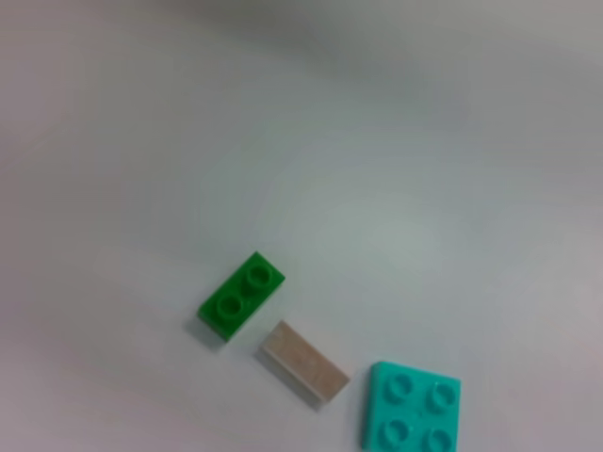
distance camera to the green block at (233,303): 20.2 cm
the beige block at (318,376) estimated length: 3.0 cm
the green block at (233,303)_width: 1.5 cm
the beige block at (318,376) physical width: 1.2 cm
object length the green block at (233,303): 3.1 cm
